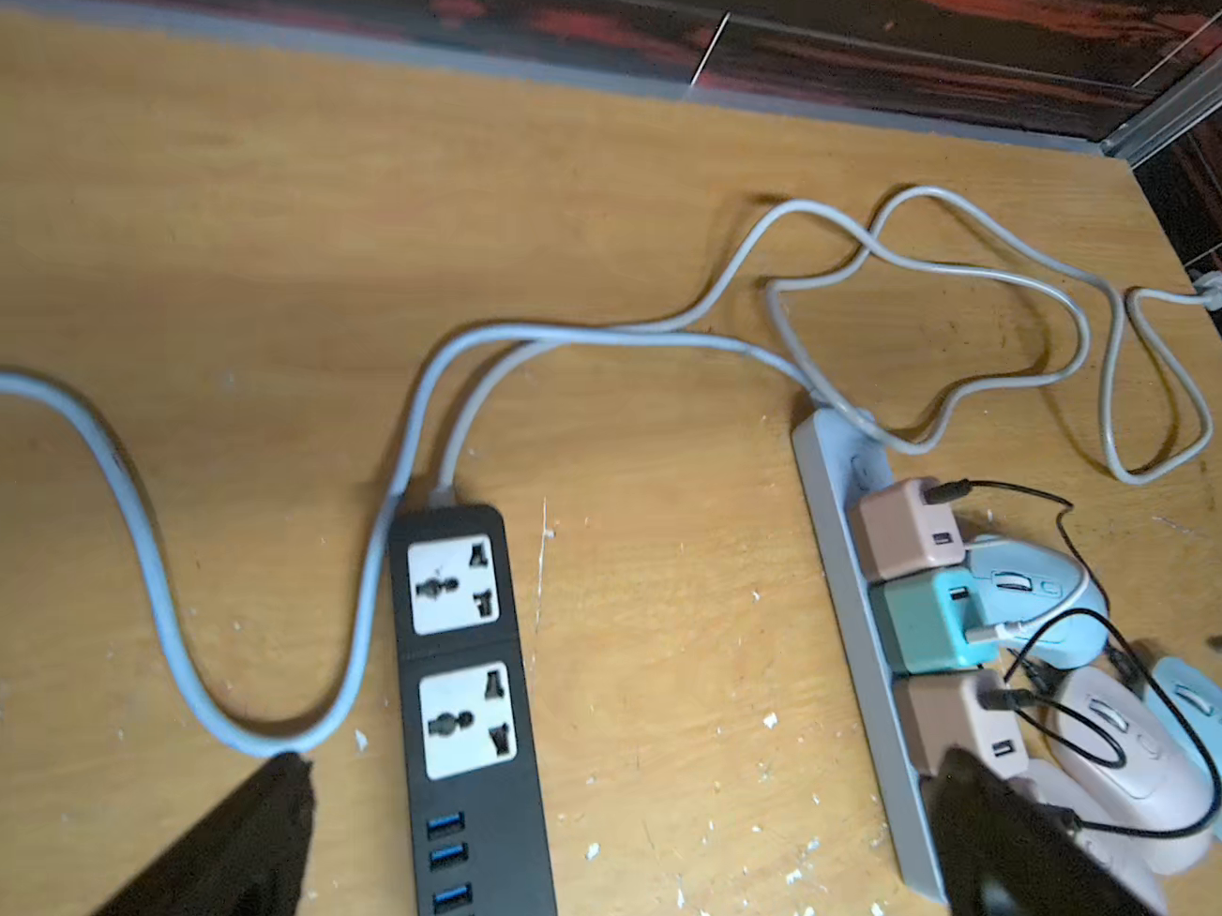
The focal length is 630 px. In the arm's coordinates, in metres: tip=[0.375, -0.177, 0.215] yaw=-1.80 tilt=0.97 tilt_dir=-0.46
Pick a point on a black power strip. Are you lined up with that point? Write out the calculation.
Black power strip: pixel (469, 729)
Going straight down, the gripper lands at: (468, 767)
Offset right in the picture ≈ -0.001 m
Offset up in the picture ≈ 0.012 m
Picture right, in the arm's axes = (cos(yaw), sin(yaw)) = (cos(-1.80), sin(-1.80)) = (-0.227, -0.974)
Picture up, in the arm's axes = (-sin(yaw), cos(yaw)) = (0.974, -0.227)
Move = offset right × picture right + offset up × picture up = -0.001 × (-0.227, -0.974) + 0.012 × (0.974, -0.227) = (0.012, -0.002) m
Target = tip + move = (0.375, -0.177) + (0.012, -0.002) = (0.387, -0.179) m
Distance to move = √(0.012² + (-0.002)²) = 0.012 m
Lined up (within 0.02 m)? 0.012 < 0.02, so yes
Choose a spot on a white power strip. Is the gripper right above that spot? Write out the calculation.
White power strip: pixel (840, 593)
Going straight down, the gripper lands at: (468, 767)
Offset right in the picture ≈ 0.191 m
Offset up in the picture ≈ 0.076 m
Picture right, in the arm's axes = (cos(yaw), sin(yaw)) = (cos(-1.80), sin(-1.80)) = (-0.227, -0.974)
Picture up, in the arm's axes = (-sin(yaw), cos(yaw)) = (0.974, -0.227)
Move = offset right × picture right + offset up × picture up = 0.191 × (-0.227, -0.974) + 0.076 × (0.974, -0.227) = (0.031, -0.203) m
Target = tip + move = (0.375, -0.177) + (0.031, -0.203) = (0.406, -0.380) m
Distance to move = √(0.031² + (-0.203)²) = 0.205 m
Lined up (within 0.02 m)? 0.205 ≥ 0.02, so no
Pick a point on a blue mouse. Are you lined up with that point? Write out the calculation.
Blue mouse: pixel (1033, 605)
Going straight down, the gripper lands at: (468, 767)
Offset right in the picture ≈ 0.295 m
Offset up in the picture ≈ 0.072 m
Picture right, in the arm's axes = (cos(yaw), sin(yaw)) = (cos(-1.80), sin(-1.80)) = (-0.227, -0.974)
Picture up, in the arm's axes = (-sin(yaw), cos(yaw)) = (0.974, -0.227)
Move = offset right × picture right + offset up × picture up = 0.295 × (-0.227, -0.974) + 0.072 × (0.974, -0.227) = (0.003, -0.304) m
Target = tip + move = (0.375, -0.177) + (0.003, -0.304) = (0.378, -0.481) m
Distance to move = √(0.003² + (-0.304)²) = 0.304 m
Lined up (within 0.02 m)? 0.304 ≥ 0.02, so no
